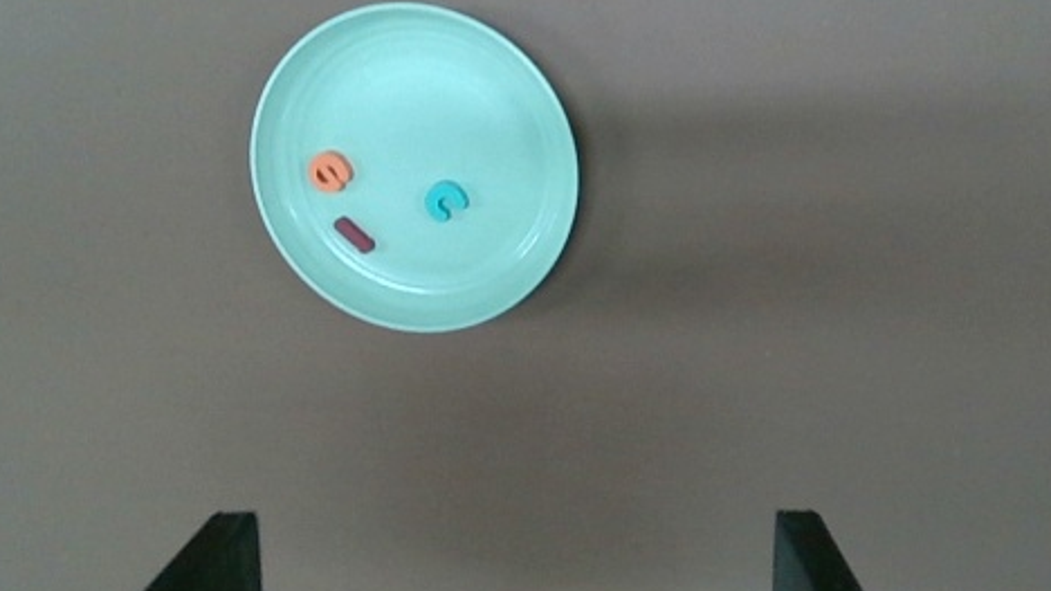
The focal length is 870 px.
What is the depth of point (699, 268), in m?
0.530
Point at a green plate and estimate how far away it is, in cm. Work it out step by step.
Pixel: (441, 117)
Edges: (294, 47), (533, 287)
Apparent size = √((533 − 294)² + (287 − 47)²) = 339 px
Actual size ≈ 19.7 cm
Distance from the camera = focal length × actual size ÷ apparent size = 870 × 19.7 ÷ 339 = 50.6 cm
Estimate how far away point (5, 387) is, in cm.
61.3
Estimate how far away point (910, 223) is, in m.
0.507
